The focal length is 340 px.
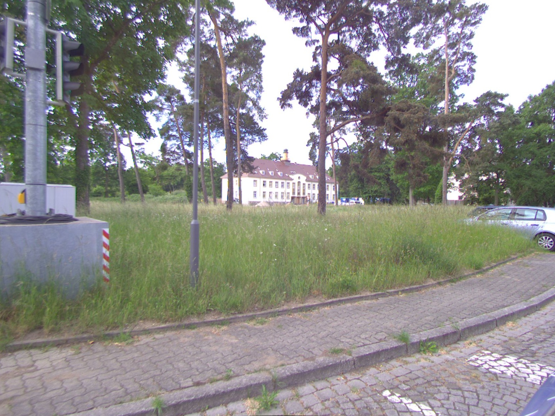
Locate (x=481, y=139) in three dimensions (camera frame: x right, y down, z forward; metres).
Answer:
(33.68, -10.93, 55.84)

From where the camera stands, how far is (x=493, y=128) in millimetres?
52222

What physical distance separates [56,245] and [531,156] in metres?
87.7

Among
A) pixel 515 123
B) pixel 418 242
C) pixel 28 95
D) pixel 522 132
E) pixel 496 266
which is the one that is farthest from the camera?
pixel 522 132

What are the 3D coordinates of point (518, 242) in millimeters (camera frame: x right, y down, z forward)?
(6831, 946, 9611)

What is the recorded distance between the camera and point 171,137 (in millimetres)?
54971

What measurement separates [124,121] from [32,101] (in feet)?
44.3

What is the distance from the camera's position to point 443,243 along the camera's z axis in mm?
7388

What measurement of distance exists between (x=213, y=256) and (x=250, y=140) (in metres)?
51.6

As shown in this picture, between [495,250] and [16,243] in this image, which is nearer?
[16,243]

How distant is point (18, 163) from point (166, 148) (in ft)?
138

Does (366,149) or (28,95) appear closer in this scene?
(28,95)

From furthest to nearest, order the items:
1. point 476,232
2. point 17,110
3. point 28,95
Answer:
point 17,110 → point 476,232 → point 28,95

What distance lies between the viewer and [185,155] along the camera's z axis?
5458 cm

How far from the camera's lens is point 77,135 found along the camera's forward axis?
15564 mm

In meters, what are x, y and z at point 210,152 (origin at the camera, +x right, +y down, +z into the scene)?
(-9.91, -7.99, 51.11)

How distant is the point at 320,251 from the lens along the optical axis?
655cm

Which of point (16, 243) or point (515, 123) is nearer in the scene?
point (16, 243)

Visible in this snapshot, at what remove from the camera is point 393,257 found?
6239 mm

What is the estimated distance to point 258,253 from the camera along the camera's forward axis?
6.01m

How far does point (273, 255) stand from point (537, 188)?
8532cm

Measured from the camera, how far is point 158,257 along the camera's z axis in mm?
5211

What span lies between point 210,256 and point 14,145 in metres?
13.2
